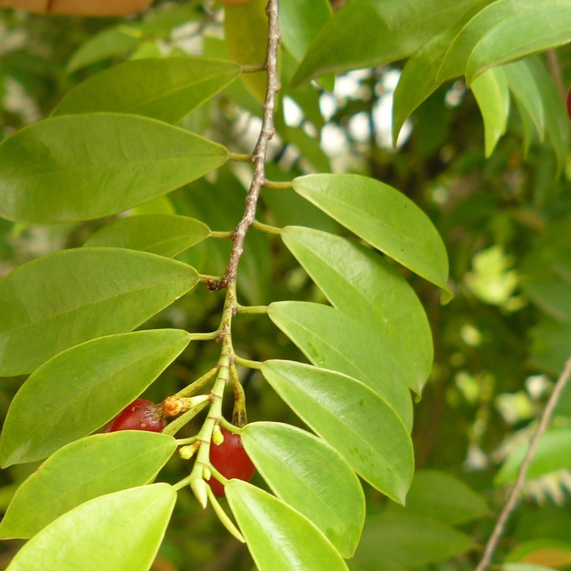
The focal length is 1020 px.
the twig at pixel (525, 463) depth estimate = 31.8 centimeters.
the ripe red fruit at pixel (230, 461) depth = 23.3 centimeters.
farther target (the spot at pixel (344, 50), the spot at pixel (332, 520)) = The spot at pixel (344, 50).
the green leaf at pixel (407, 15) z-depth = 26.5 centimeters.
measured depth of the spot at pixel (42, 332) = 24.3 centimeters.
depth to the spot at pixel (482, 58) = 22.2 centimeters.
